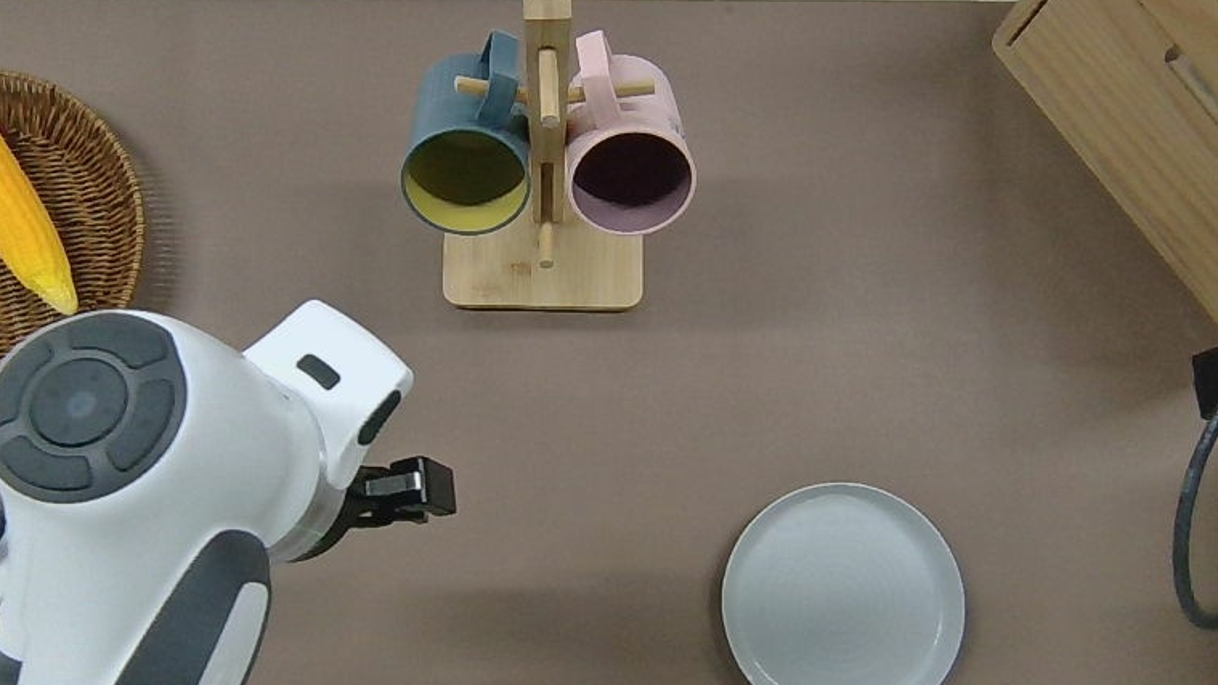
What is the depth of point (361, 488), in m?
0.592
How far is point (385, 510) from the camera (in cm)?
63.7
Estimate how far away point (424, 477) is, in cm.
61.0
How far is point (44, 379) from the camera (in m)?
0.369
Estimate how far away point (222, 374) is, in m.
0.399
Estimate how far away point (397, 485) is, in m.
0.606
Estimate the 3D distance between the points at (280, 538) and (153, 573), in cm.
10.4
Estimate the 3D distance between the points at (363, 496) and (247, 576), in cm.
17.5
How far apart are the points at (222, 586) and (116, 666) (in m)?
0.044
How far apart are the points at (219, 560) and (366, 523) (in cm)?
22.2
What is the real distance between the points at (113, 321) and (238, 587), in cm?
10.5
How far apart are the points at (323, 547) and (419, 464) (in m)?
0.069
